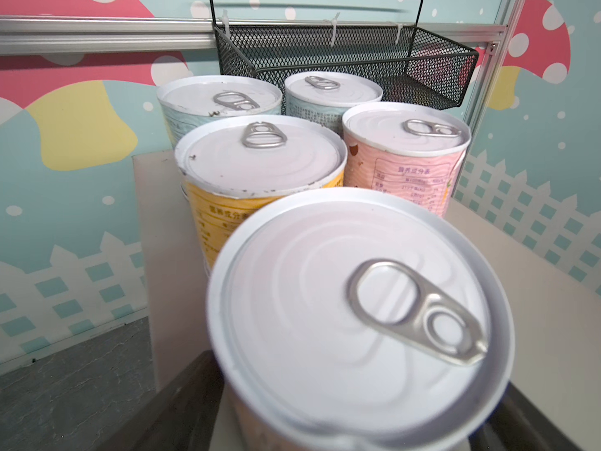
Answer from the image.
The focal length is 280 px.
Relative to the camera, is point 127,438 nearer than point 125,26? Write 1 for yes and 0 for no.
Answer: 1
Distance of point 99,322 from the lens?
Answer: ~56.9 cm
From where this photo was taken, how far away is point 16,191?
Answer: ~41.1 cm
